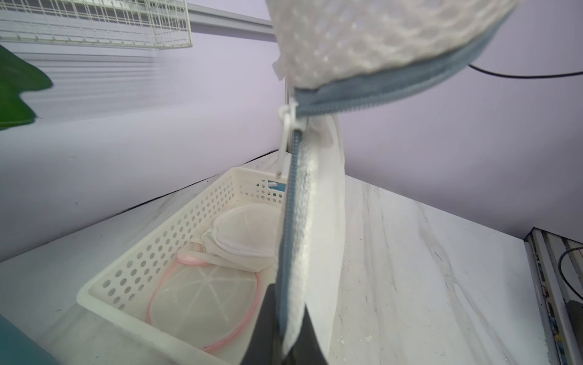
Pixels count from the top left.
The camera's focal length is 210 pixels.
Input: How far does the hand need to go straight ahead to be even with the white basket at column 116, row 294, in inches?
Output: 4.4 inches.
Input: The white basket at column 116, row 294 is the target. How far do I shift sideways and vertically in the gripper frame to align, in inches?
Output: 8.7 inches to the left, then 6.2 inches down.
